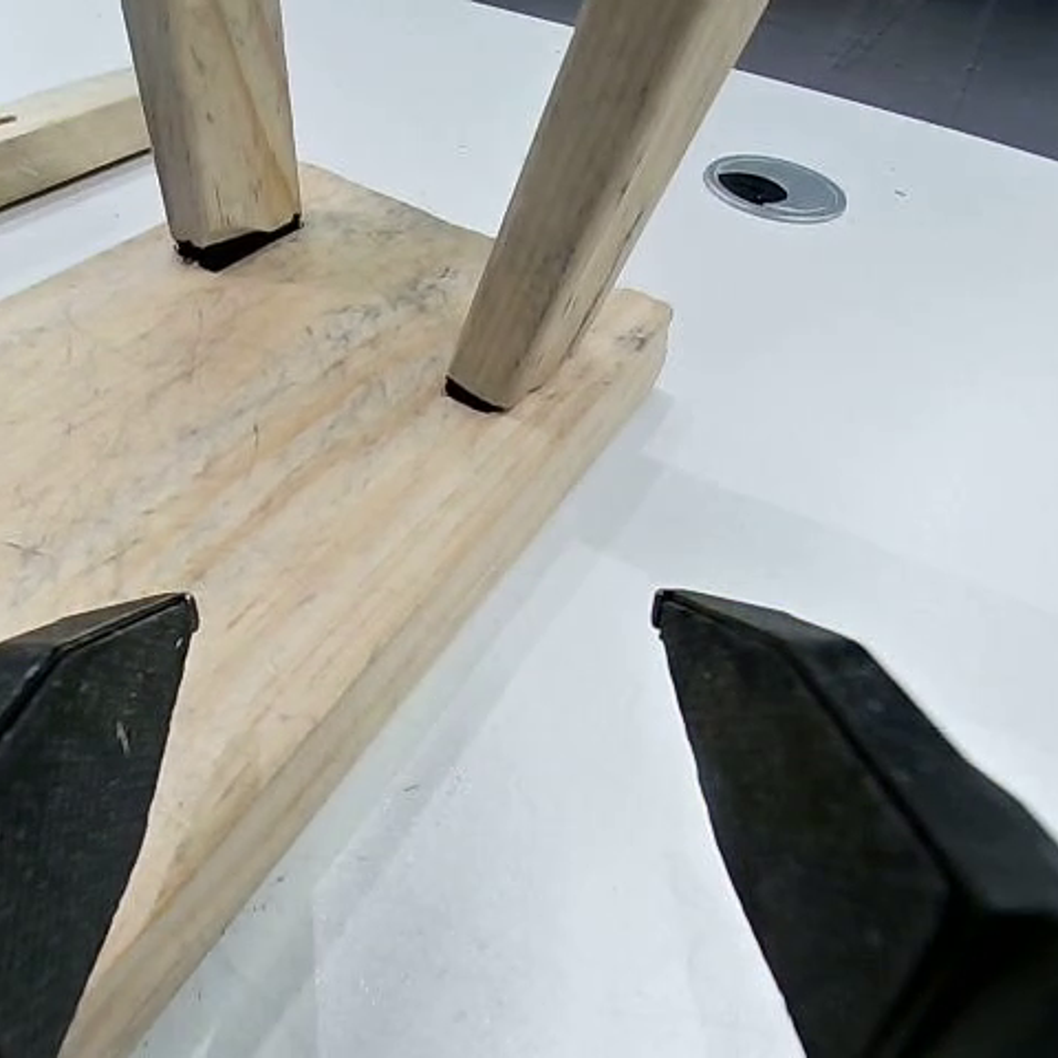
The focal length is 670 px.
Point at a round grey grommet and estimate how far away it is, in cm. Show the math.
Position in the image: (776, 188)
Edges: (705, 175), (845, 203)
Size in the image = √((845 − 705)² + (203 − 175)²) = 143 px
True size ≈ 5.9 cm
Distance from the camera = focal length × true size / size in the image = 670 × 5.9 / 143 = 27.6 cm
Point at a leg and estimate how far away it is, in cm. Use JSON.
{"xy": [644, 71], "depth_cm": 12.3}
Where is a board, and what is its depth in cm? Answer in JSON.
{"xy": [243, 439], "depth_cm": 15.9}
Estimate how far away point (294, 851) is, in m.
0.12
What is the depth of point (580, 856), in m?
0.13
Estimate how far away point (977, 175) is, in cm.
30.7
